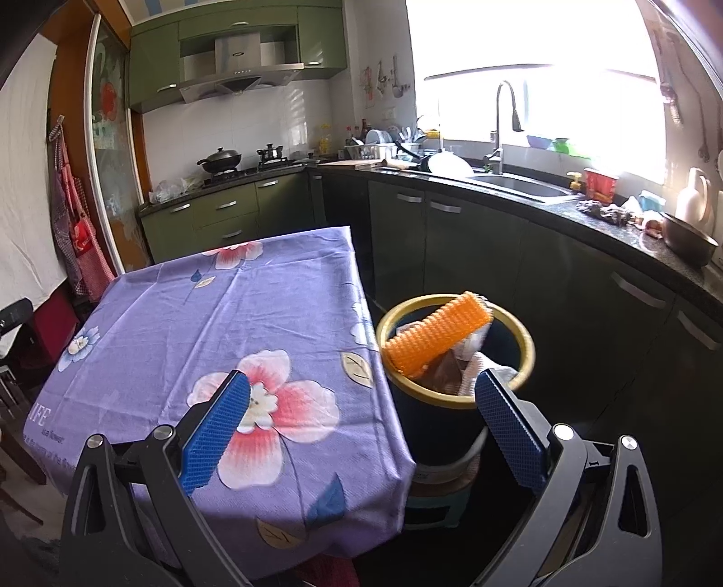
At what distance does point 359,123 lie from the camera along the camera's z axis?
1.890 meters

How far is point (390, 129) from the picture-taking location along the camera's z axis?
1.660 m

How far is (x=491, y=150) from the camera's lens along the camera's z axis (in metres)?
1.113

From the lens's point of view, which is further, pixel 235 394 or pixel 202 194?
pixel 202 194

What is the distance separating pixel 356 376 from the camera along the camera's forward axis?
0.904 feet

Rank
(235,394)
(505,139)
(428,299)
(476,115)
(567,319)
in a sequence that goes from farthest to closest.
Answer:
(476,115) > (505,139) > (567,319) > (428,299) > (235,394)

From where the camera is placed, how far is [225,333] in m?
0.353

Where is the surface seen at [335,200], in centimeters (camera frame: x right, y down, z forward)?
(-13.7, -57.7, 157.2)

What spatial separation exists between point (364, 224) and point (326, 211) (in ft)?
1.729

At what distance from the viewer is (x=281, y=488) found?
0.576 ft

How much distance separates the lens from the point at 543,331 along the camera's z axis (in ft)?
2.000

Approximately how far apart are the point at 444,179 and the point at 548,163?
21.49 inches

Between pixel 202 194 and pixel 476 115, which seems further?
pixel 202 194

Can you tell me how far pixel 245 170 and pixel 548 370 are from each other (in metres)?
2.322

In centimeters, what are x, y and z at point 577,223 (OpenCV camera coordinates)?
(46.5, -15.9, 44.0)

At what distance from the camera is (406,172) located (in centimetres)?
100.6

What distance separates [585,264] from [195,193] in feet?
6.731
